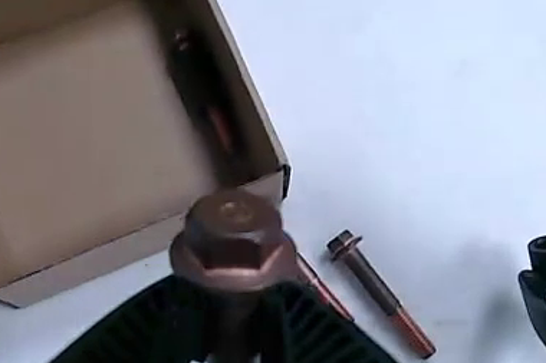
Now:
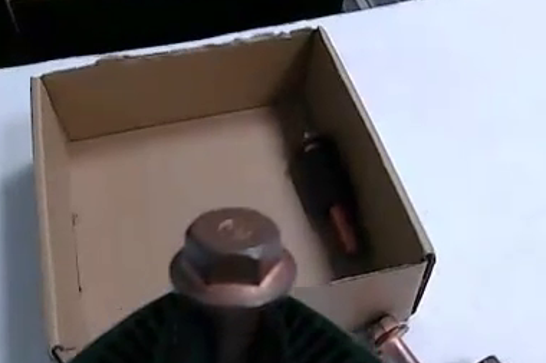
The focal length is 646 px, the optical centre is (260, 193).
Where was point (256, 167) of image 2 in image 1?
[137, 68]
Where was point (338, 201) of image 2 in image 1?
[213, 102]
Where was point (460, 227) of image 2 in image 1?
[325, 109]
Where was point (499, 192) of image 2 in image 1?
[360, 70]
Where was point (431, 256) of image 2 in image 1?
[286, 166]
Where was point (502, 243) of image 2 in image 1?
[361, 121]
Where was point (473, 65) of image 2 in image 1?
out of view
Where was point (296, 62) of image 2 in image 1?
out of view
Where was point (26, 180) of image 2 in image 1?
out of view
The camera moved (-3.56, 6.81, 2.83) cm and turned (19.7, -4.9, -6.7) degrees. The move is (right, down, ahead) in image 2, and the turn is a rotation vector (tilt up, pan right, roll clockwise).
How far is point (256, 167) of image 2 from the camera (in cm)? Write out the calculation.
Same point in image 1: (137, 68)
Lens distortion: small
With the camera's turn undone = (137, 68) rotated by (-19.7, 4.9, 6.7) degrees = (197, 282)
Disparity in y = 282 − 167 = 115 px
Pixels from centre = 282 − 193 = 89 px
Depth = (focal length × move down − pixels from centre × move ahead) ÷ disparity = (646 × 6.81 − 89 × 2.83) ÷ 115 = (4399.26 − 251.87) ÷ 115 = 4147.39 ÷ 115 = 36.1 cm
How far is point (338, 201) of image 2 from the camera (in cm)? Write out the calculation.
Same point in image 1: (213, 102)
Lens distortion: small
With the camera's turn undone = (213, 102) rotated by (-19.7, 4.9, 6.7) degrees = (266, 324)
Disparity in y = 324 − 201 = 123 px
Pixels from centre = 324 − 193 = 131 px
Depth = (focal length × move down − pixels from centre × move ahead) ÷ disparity = (646 × 6.81 − 131 × 2.83) ÷ 123 = (4399.26 − 370.73) ÷ 123 = 4028.53 ÷ 123 = 32.8 cm
